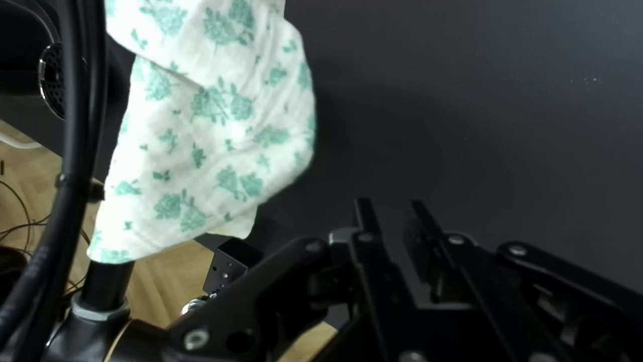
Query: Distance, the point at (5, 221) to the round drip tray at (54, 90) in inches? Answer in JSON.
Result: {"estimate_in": 76.1}
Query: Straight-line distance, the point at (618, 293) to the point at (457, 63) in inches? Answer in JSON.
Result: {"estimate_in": 10.0}
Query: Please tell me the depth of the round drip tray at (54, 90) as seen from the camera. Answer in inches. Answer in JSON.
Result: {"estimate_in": 17.7}
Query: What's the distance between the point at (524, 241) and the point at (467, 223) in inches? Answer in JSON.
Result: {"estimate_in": 2.0}
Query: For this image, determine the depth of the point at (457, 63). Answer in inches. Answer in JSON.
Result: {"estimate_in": 12.4}
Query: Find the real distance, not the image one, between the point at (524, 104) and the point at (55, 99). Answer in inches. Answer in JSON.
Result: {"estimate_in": 20.3}
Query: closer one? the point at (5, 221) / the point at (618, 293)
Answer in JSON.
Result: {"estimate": "point at (618, 293)"}
